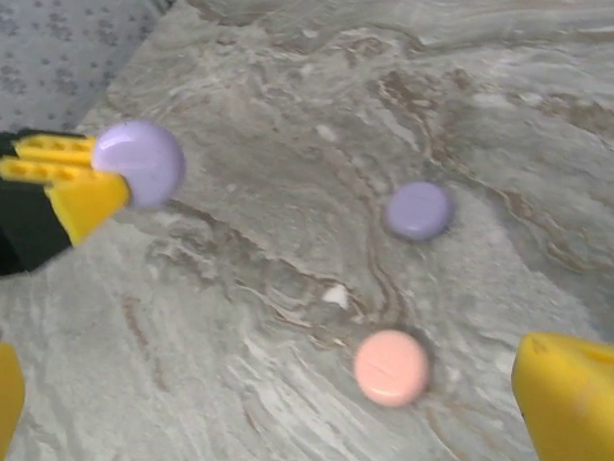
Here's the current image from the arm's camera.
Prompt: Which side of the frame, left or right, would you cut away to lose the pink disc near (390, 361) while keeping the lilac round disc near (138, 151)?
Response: right

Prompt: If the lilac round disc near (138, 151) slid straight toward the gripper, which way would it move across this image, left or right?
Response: right

